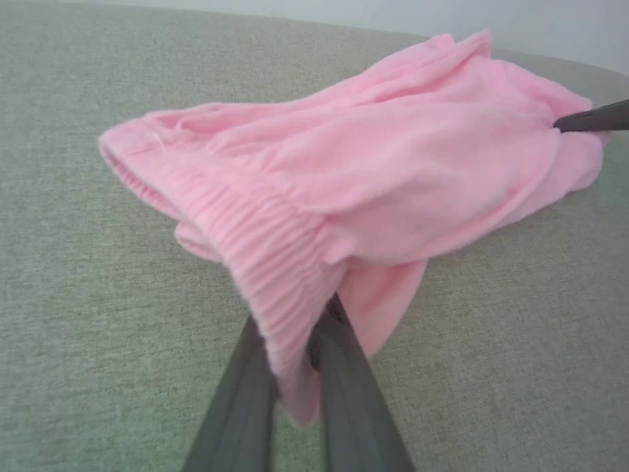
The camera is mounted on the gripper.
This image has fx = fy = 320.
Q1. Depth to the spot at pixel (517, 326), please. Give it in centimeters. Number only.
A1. 15.9

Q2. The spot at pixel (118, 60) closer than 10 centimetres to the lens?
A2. No

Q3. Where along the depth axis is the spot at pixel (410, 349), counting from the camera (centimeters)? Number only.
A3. 14.2

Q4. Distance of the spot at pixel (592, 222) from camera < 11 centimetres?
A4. No

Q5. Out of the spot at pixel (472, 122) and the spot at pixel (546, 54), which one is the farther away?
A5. spot at pixel (546, 54)

